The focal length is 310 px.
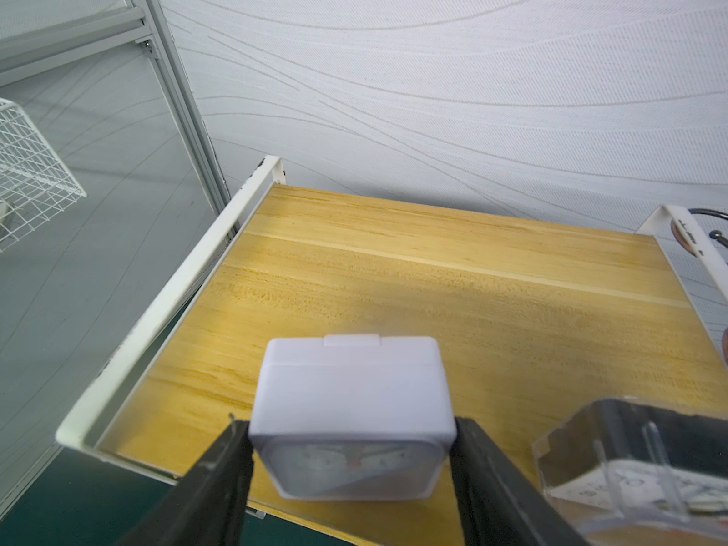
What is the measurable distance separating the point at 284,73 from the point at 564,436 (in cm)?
48.6

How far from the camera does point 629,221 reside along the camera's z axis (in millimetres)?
433

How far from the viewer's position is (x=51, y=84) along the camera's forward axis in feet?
1.077

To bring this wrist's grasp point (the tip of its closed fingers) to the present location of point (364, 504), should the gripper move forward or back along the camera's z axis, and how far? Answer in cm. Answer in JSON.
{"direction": "forward", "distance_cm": 2.8}

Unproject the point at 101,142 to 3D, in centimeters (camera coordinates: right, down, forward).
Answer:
(-37.0, -17.1, 39.8)

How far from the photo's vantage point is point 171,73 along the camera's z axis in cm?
45.1

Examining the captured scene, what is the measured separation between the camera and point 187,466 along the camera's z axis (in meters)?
0.125

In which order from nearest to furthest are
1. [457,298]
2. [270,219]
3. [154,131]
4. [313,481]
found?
[313,481] < [457,298] < [270,219] < [154,131]

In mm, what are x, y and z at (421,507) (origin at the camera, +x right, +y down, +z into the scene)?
(22, 86, 124)

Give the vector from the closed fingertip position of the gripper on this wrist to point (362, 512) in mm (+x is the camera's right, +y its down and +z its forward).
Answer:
(2, 37, 26)

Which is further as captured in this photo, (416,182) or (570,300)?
(416,182)

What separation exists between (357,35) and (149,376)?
405 millimetres

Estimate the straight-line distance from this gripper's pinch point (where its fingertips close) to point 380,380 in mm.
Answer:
23

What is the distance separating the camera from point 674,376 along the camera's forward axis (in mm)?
165

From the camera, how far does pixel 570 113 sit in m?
0.368

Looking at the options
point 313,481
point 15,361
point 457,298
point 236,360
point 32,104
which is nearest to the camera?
point 313,481

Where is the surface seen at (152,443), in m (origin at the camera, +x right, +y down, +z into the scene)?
(-0.094, 0.070, 0.129)

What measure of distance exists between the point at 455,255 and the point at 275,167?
0.149 m

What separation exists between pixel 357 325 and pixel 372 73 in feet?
1.152

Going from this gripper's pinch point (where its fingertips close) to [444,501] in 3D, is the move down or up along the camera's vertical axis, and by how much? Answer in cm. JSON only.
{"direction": "down", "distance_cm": 3.4}

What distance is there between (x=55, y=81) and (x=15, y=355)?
0.326 m

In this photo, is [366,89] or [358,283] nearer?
[358,283]

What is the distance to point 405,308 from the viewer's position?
18.1 centimetres

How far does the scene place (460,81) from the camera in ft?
1.235

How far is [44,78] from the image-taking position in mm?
322

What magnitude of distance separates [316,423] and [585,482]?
90 mm

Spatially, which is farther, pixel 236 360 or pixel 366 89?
pixel 366 89
